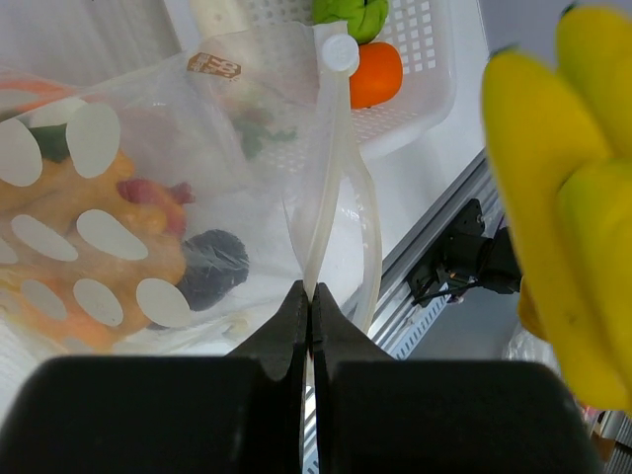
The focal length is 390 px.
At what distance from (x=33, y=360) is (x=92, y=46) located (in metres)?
0.237

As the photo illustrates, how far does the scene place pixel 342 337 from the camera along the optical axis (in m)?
0.089

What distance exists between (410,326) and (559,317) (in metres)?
0.432

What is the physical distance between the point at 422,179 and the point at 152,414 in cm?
55.3

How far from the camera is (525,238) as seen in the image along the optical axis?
16.2cm

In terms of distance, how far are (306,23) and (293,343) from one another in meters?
0.363

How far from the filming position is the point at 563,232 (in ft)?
0.498

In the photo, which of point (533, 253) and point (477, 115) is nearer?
point (533, 253)

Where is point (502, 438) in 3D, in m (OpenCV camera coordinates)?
(0.014, 0.015, 0.029)

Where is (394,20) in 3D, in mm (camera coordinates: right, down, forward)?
(76, -218, 378)

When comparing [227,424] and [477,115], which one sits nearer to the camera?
[227,424]

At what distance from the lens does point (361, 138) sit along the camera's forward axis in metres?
0.332

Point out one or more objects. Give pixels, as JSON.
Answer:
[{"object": "bananas", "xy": [572, 197]}, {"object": "bag", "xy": [148, 188]}]

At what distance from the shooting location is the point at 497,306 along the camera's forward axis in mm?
760

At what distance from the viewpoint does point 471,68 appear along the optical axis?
58.5 cm

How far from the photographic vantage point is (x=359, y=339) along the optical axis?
88 mm

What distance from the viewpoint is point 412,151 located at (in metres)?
0.524

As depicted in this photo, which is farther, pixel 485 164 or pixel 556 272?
pixel 485 164
